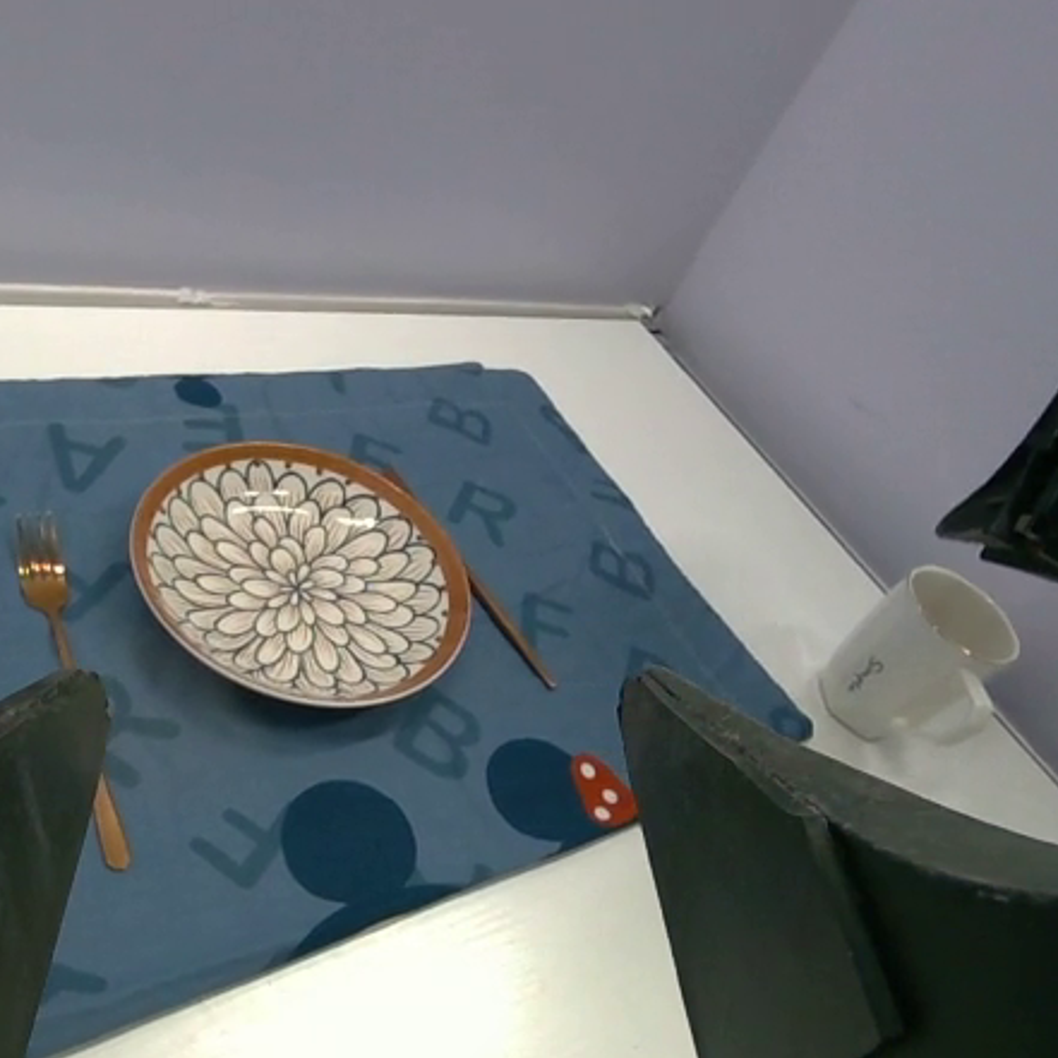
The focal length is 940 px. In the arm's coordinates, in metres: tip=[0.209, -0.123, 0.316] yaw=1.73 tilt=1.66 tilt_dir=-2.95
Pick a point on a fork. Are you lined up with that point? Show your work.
Fork: pixel (39, 552)
Where the gripper would land, going straight down: below the picture
Error right in the picture ≈ -0.106 m
Error up in the picture ≈ 0.290 m
Picture right, in the arm's axes = (cos(yaw), sin(yaw)) = (cos(1.73), sin(1.73)) = (-0.159, 0.987)
Picture up, in the arm's axes = (-sin(yaw), cos(yaw)) = (-0.987, -0.159)
Move = error right × picture right + error up × picture up = -0.106 × (-0.159, 0.987) + 0.290 × (-0.987, -0.159) = (-0.269, -0.151) m
New position = tip + move = (0.209, -0.123) + (-0.269, -0.151) = (-0.060, -0.274) m
Length of the move = √((-0.269)² + (-0.151)²) = 0.308 m
Lined up (within 0.02 m)? 0.308 ≥ 0.02, so no
